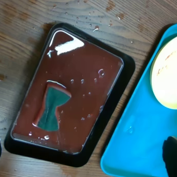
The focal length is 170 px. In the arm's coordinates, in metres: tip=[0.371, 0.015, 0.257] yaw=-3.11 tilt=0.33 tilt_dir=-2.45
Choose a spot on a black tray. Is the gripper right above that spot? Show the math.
Black tray: at (123, 84)
Going straight down, the gripper lands at: (47, 69)
Error right in the image ≈ 0.164 m
Error up in the image ≈ -0.036 m
Image right, in the arm's axes = (cos(yaw), sin(yaw)) = (cos(-3.11), sin(-3.11)) = (-1.000, -0.032)
Image up, in the arm's axes = (-sin(yaw), cos(yaw)) = (0.032, -1.000)
Move = error right * image right + error up * image up = 0.164 * (-1.000, -0.032) + (-0.036) * (0.032, -1.000) = (-0.165, 0.031) m
New position = tip + move = (0.371, 0.015) + (-0.165, 0.031) = (0.206, 0.046) m
Distance to move = sqrt((-0.165)^2 + 0.031^2) = 0.168 m
Lined up (within 0.02 m)? 0.168 >= 0.02, so no
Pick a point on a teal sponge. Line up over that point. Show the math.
Teal sponge: at (51, 109)
Going straight down, the gripper lands at: (47, 69)
Error right in the image ≈ 0.006 m
Error up in the image ≈ -0.089 m
Image right, in the arm's axes = (cos(yaw), sin(yaw)) = (cos(-3.11), sin(-3.11)) = (-1.000, -0.032)
Image up, in the arm's axes = (-sin(yaw), cos(yaw)) = (0.032, -1.000)
Move = error right * image right + error up * image up = 0.006 * (-1.000, -0.032) + (-0.089) * (0.032, -1.000) = (-0.009, 0.089) m
New position = tip + move = (0.371, 0.015) + (-0.009, 0.089) = (0.362, 0.104) m
Distance to move = sqrt((-0.009)^2 + 0.089^2) = 0.089 m
Lined up before the move (within 0.02 m)? 0.089 >= 0.02, so no
